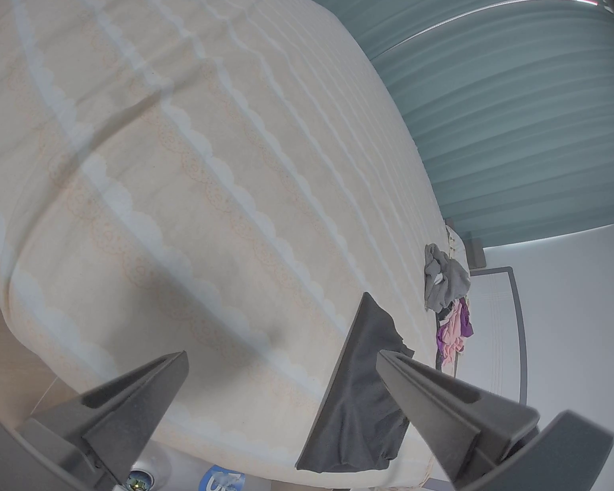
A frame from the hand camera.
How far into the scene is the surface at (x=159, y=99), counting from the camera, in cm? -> 11.6 centimeters
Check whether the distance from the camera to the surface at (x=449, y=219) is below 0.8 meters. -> No
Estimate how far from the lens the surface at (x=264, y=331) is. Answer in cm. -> 15.3 centimeters
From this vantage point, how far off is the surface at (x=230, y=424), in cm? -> 11.3 centimeters
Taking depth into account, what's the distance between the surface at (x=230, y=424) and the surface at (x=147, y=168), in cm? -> 19.1 centimeters
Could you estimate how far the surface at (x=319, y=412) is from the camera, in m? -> 0.181 meters
